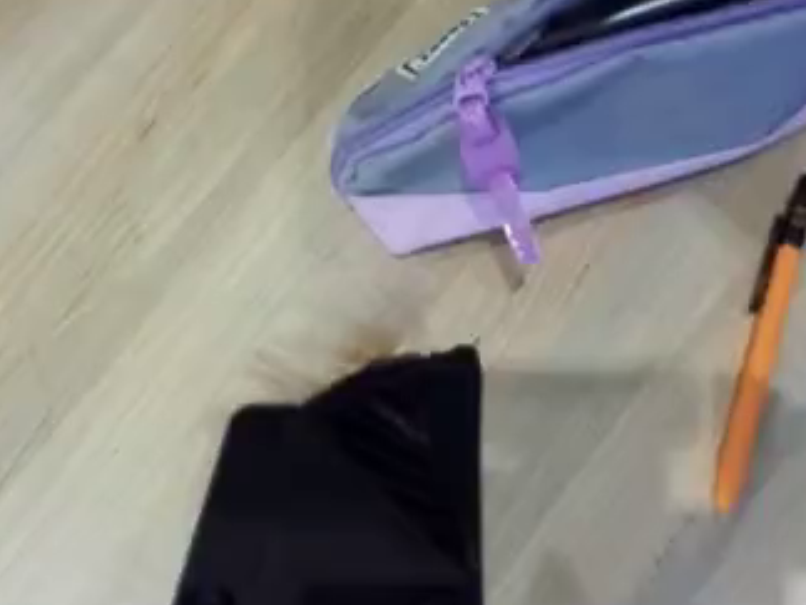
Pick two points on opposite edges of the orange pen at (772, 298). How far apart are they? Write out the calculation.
True span: about 14.8 cm
Edge pixels: (719, 512), (804, 174)
Span in the image = sqrt((804 - 719)^2 + (512 - 174)^2) = 349 px
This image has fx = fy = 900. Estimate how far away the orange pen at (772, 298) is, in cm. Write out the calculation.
Depth = focal length * true span / span in the image = 900 * 14.8 / 349 = 38.2 cm
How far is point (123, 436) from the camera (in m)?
0.38
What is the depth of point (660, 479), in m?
0.37
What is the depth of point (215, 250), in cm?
38.9
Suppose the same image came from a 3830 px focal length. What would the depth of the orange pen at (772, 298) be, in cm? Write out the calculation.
Depth = focal length * true span / span in the image = 3830 * 14.8 / 349 = 162.4 cm
